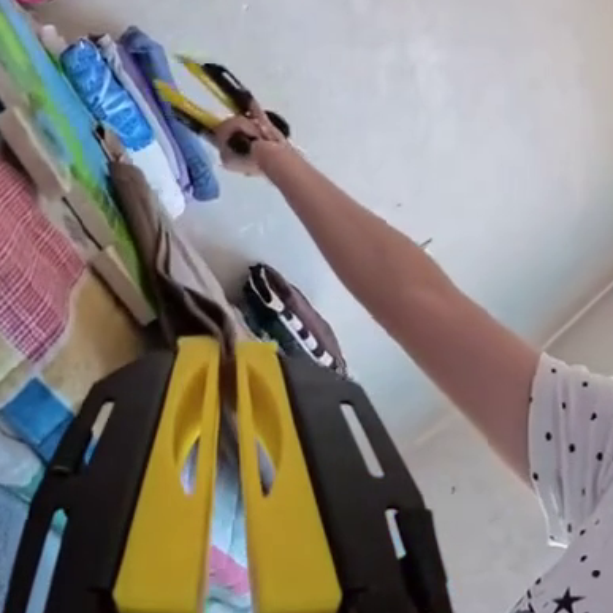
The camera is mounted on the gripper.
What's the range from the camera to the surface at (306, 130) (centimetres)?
It's about 138.2 cm away.
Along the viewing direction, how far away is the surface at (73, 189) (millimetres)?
The camera is 262 mm from the surface at (73, 189).
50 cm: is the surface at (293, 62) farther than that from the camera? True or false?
True.
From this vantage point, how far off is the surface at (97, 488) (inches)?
The camera is 2.8 in from the surface at (97, 488).
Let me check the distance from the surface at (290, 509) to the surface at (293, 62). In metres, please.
1.408 m
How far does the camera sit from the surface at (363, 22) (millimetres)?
1258 mm, roughly.
